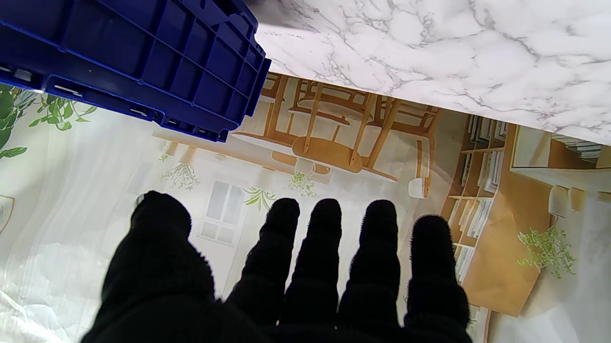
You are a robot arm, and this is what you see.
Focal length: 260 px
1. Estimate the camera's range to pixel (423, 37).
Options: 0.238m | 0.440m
0.238m
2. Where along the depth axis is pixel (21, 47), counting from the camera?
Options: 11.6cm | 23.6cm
11.6cm
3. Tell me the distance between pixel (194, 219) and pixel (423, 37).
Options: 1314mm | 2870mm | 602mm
602mm
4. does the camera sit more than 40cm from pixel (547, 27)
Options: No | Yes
No
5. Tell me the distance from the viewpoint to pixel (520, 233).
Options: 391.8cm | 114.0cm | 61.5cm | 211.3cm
61.5cm
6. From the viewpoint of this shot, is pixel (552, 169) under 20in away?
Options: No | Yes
No
